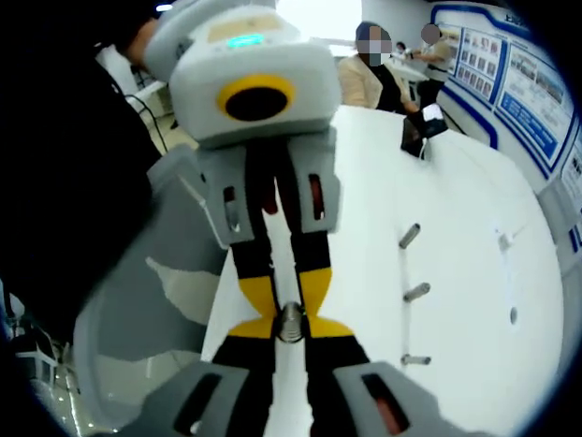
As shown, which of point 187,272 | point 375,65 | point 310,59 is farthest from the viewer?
point 375,65

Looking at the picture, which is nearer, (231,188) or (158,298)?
(231,188)

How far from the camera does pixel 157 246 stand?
0.240 metres

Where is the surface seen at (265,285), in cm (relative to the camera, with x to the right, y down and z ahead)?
(-1.6, 4.1, 11.4)

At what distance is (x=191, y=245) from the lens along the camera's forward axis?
0.289 m

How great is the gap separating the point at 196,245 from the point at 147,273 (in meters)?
0.099

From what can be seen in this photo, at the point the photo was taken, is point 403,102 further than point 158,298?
Yes

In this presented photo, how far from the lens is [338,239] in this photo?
0.995ft

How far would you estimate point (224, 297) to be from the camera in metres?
0.258

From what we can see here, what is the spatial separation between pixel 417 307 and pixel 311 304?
0.724 ft

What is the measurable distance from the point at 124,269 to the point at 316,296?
0.851ft

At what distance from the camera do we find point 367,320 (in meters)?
0.227

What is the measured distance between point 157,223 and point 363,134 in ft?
1.695

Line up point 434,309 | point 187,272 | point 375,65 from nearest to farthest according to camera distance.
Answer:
point 434,309 → point 187,272 → point 375,65

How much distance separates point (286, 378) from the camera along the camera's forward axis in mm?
189

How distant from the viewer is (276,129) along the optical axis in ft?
0.303

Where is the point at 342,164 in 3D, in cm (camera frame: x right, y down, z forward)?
(11.3, -11.8, 40.6)

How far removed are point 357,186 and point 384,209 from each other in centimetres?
6.9

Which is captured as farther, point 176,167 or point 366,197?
point 366,197

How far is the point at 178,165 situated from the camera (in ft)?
0.826

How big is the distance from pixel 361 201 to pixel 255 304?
287 mm

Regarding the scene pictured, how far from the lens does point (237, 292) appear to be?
0.860ft

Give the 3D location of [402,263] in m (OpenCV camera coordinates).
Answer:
(0.177, 0.070, 0.269)
